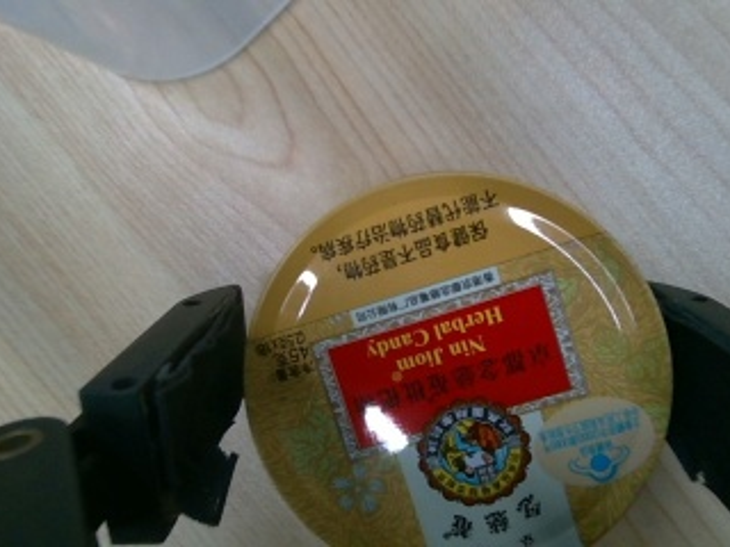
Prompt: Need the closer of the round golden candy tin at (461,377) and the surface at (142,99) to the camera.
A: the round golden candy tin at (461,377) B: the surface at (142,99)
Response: A

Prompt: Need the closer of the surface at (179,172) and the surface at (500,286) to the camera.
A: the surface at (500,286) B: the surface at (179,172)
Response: A

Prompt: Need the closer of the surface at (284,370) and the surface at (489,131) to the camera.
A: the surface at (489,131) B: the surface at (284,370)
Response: B

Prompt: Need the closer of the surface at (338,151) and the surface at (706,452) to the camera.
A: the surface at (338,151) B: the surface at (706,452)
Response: B

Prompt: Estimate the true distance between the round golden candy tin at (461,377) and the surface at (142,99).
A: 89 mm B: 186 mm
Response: A

